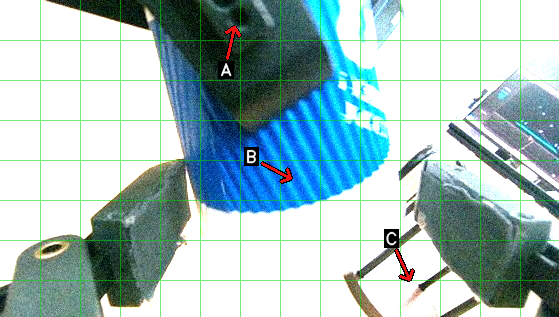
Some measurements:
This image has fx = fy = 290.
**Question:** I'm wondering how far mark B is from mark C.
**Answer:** About 28.3 cm.

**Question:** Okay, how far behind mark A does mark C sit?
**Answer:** About 24.7 cm.

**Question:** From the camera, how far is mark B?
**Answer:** About 6.3 cm.

